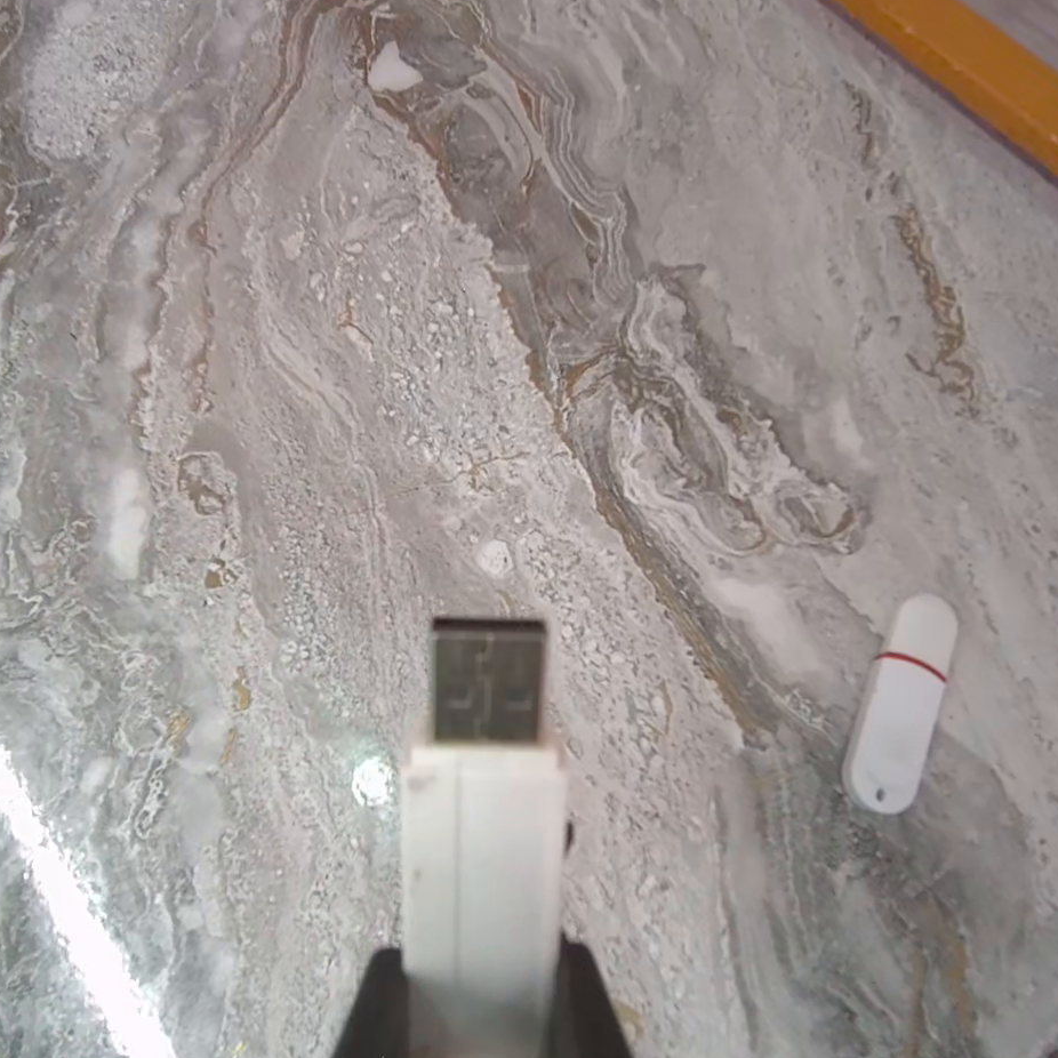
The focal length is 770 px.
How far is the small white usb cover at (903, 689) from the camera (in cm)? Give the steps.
Real size ≈ 5.8 cm
Opposite edges: (872, 810), (929, 595)
Apparent size = √((929 − 872)² + (810 − 595)²) = 222 px
Distance from the camera = focal length × real size ÷ apparent size = 770 × 5.8 ÷ 222 = 20.1 cm
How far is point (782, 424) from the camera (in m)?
0.239
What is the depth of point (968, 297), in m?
0.248
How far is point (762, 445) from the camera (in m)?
0.238
